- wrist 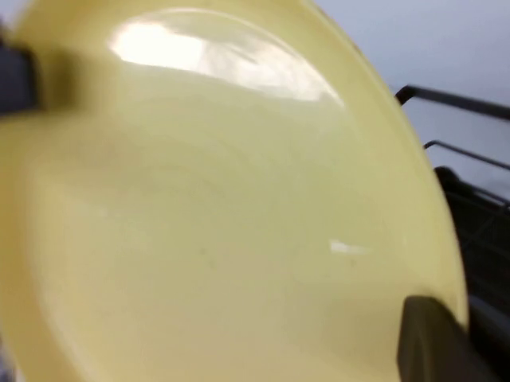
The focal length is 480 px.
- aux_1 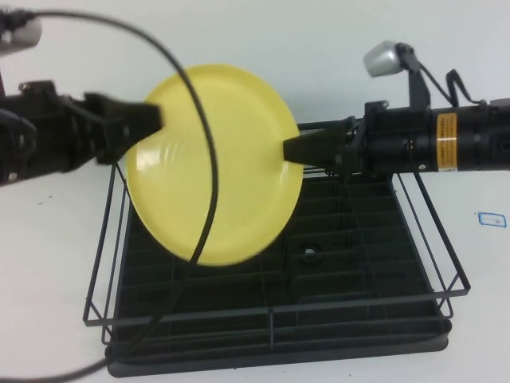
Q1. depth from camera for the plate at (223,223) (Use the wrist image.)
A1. It's 16.0 centimetres away.

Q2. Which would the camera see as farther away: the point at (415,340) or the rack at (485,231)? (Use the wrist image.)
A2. Farther: the rack at (485,231)

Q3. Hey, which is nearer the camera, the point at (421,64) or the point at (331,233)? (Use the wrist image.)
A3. the point at (331,233)

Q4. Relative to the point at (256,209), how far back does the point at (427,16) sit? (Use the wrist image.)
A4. The point at (427,16) is farther by 32.3 centimetres.

